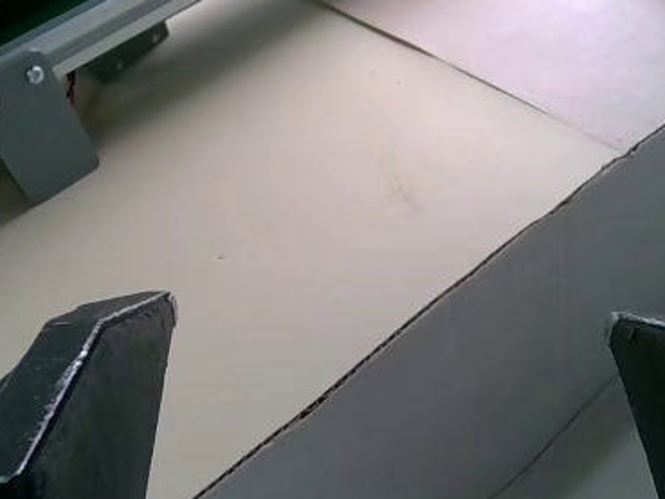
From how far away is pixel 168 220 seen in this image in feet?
1.08

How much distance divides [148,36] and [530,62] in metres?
0.23

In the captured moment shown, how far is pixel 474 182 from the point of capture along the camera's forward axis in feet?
1.03

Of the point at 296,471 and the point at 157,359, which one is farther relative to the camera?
the point at 296,471

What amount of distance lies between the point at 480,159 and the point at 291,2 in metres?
0.21

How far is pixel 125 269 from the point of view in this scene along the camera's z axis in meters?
0.31

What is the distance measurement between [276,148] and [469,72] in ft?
0.36

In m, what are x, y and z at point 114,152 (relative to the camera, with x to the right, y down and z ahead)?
(-0.115, -0.051, 0.379)

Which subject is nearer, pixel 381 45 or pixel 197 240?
pixel 197 240

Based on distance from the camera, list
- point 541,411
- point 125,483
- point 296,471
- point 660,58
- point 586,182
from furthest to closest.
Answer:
point 660,58 → point 541,411 → point 586,182 → point 296,471 → point 125,483

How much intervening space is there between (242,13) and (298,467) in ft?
1.25

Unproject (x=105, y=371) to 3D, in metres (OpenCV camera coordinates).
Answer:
(-0.024, 0.013, 0.075)

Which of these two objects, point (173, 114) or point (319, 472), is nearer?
point (319, 472)

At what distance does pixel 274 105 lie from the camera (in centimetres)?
38.7

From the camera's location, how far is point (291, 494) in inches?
6.21

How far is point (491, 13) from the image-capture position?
420 mm

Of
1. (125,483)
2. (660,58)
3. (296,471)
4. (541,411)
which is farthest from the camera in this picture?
(660,58)

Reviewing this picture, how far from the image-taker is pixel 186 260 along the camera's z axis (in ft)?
1.01

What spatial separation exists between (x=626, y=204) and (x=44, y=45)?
0.26 meters

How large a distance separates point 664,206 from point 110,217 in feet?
0.79

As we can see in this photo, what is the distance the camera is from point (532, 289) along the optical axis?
0.19 metres

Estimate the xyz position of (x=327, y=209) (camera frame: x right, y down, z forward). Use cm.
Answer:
(-0.2, -1.7, 31.8)

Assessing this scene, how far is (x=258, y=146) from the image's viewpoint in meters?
0.36
